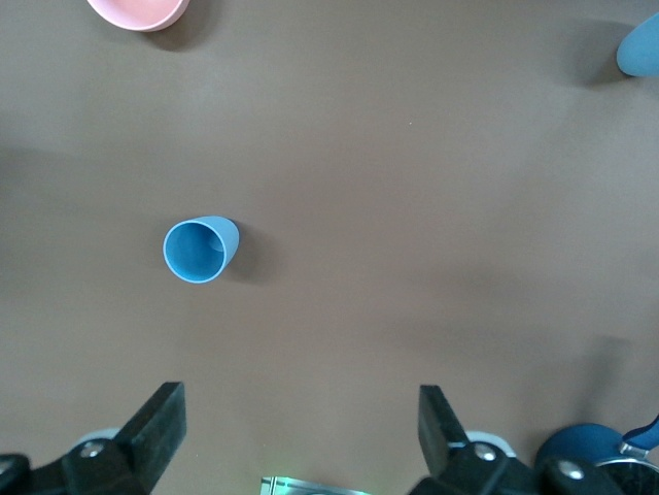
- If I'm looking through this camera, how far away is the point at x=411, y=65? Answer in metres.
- About 0.521 metres
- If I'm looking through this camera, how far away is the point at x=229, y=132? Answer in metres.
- About 0.552 metres
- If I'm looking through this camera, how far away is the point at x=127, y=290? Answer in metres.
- About 0.615 metres
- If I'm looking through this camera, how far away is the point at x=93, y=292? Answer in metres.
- About 0.618 metres
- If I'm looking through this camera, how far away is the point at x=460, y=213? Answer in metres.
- About 0.564 metres
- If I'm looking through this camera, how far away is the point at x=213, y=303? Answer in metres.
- About 0.614 metres
